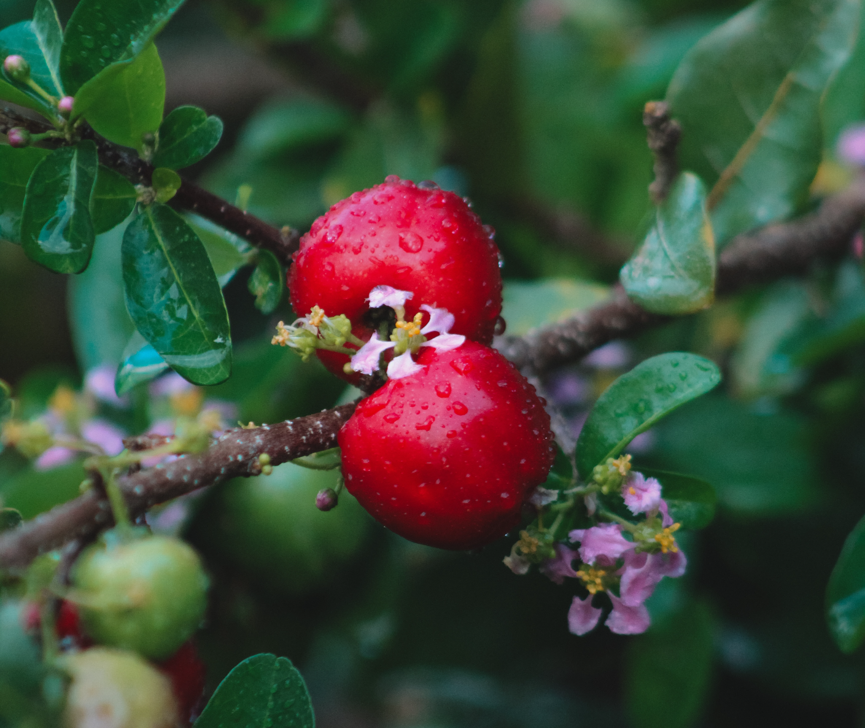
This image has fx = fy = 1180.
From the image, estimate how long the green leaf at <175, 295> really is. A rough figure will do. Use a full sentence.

In real life, the green leaf at <175, 295> is about 0.02 m long.

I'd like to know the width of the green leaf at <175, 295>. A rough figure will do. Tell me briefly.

Measured across, the green leaf at <175, 295> comes to 0.01 m.

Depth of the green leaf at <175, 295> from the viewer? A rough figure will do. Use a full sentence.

The distance between the camera and the green leaf at <175, 295> comes out to 0.13 m.

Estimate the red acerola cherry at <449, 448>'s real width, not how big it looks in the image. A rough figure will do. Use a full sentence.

The span of the red acerola cherry at <449, 448> from edge to edge is 0.02 m.

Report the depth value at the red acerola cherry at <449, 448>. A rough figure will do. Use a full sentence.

The red acerola cherry at <449, 448> has a depth from the camera of 0.11 m.

